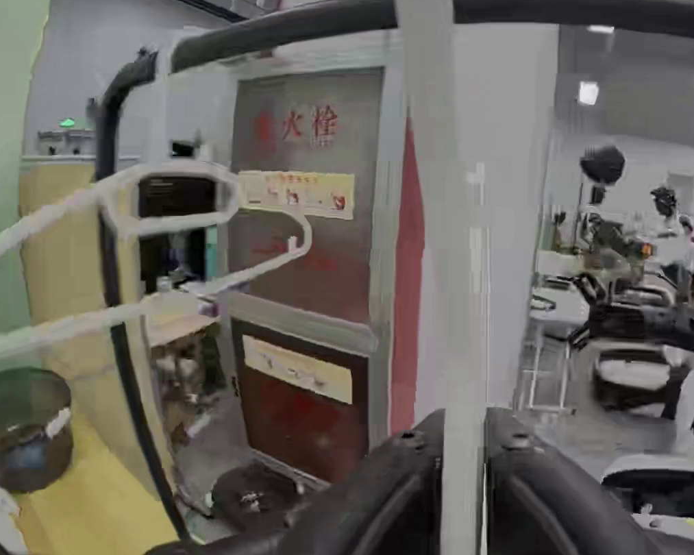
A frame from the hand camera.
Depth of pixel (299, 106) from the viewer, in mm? 1059 mm
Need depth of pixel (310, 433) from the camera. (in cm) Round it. 122 cm
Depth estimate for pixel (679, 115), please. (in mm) 3154 mm
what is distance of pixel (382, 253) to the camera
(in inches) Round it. 41 in
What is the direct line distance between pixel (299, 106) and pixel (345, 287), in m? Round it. 0.53 m
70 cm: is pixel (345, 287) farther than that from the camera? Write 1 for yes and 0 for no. 1
